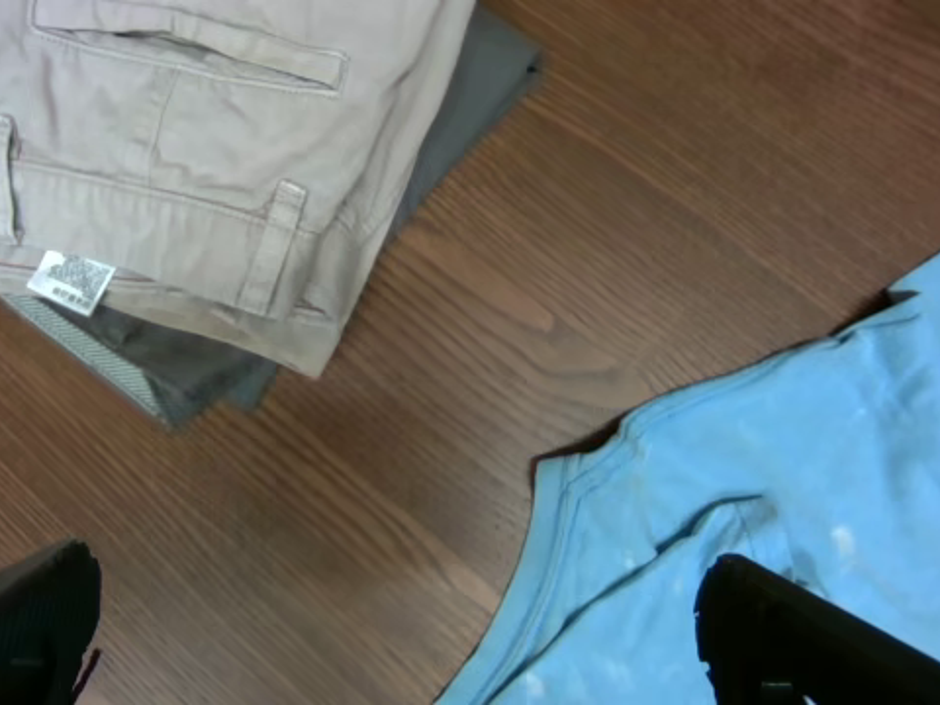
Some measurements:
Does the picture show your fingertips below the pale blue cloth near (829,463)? Yes.
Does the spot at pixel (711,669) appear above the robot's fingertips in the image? No.
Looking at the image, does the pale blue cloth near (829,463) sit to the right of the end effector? yes
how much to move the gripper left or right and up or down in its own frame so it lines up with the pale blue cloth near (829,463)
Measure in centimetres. Right by 20.7 cm and down by 11.1 cm.
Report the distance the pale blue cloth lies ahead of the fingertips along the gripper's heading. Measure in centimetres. Approximately 18.3 cm.
